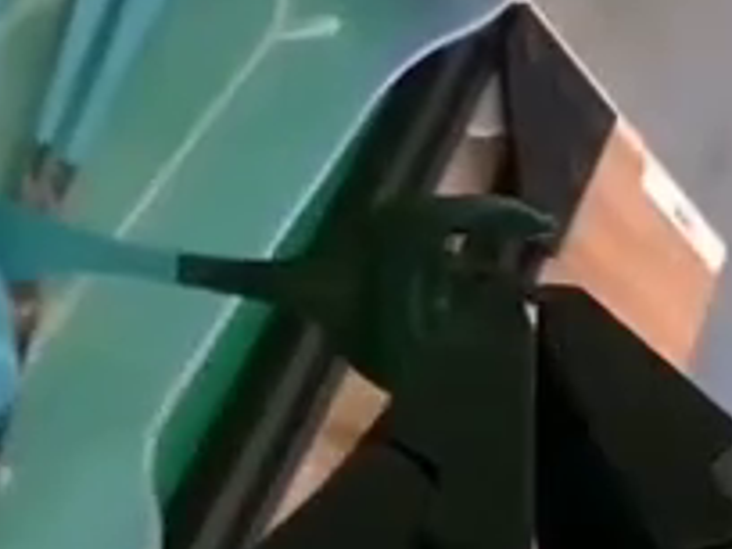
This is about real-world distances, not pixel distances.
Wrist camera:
the point at [601, 152] ↔ the point at [654, 80] distance: 1525 mm.
depth reading for the point at [410, 400]: 81 mm.
distance camera to the point at [601, 152]: 430 mm.
